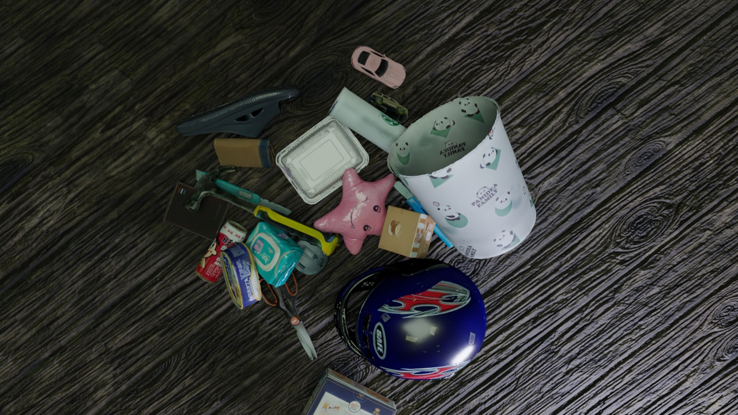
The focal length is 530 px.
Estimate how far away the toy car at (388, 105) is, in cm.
112.5
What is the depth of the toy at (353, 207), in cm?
113.4
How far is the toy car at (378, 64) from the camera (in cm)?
111.9
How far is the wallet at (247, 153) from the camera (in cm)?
111.0
